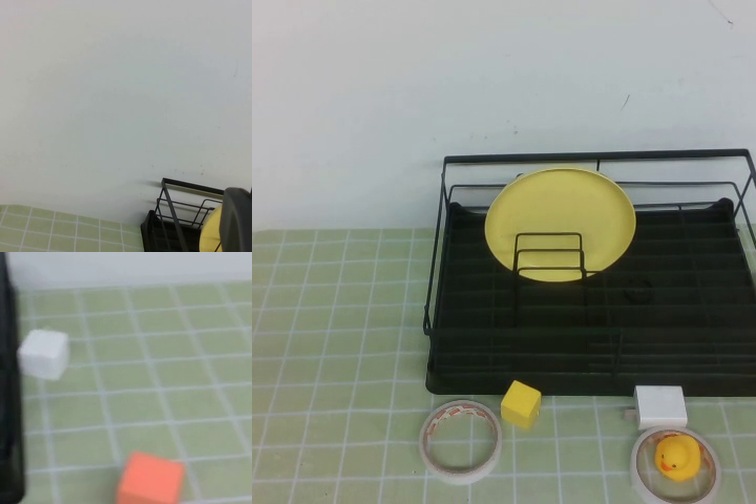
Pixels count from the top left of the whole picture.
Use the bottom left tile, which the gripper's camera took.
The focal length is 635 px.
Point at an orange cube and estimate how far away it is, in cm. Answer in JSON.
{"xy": [149, 493], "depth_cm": 38.5}
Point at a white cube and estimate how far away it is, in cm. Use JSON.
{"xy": [43, 352], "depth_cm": 51.7}
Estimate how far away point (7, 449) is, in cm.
41.7
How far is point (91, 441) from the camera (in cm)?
47.8
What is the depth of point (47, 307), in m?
0.62
